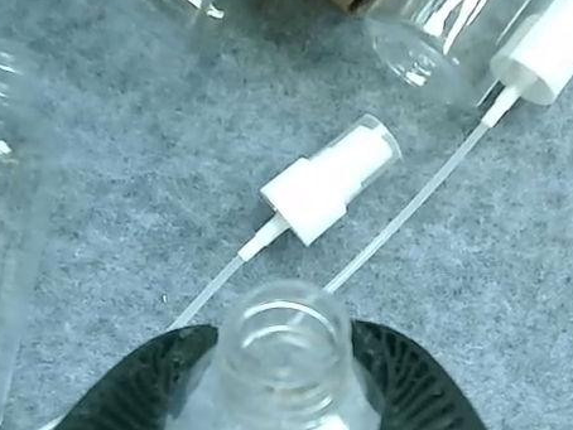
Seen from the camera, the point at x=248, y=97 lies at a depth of 7 in.
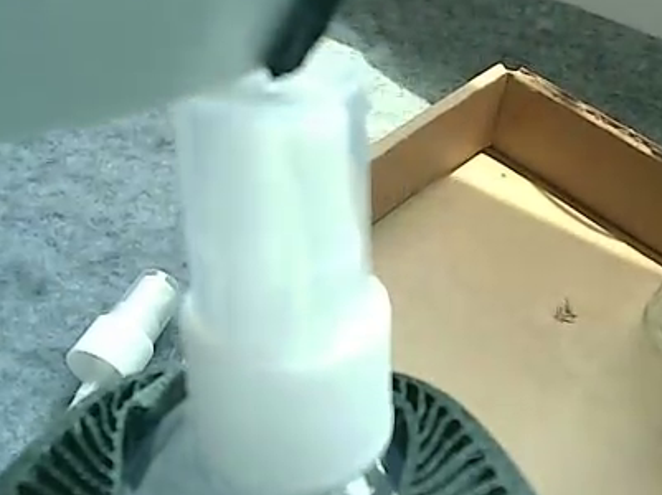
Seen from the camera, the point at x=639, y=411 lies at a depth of 10 in.
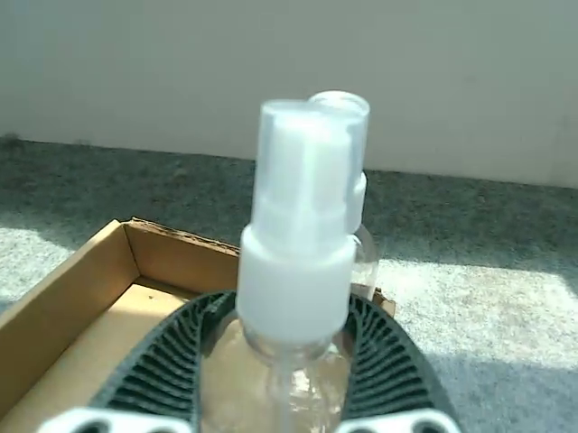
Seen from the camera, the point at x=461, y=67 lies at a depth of 12 in.
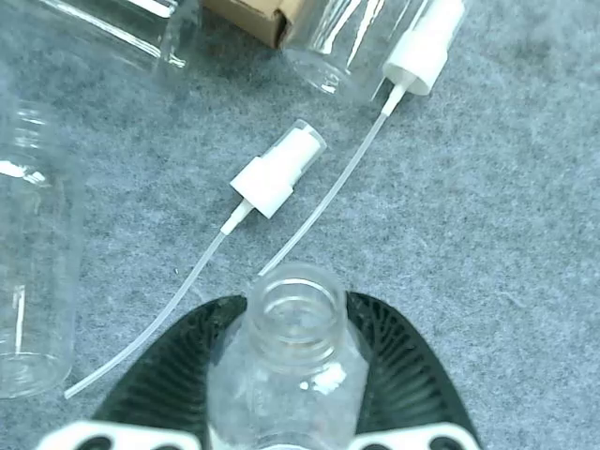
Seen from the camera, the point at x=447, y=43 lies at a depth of 7 in.
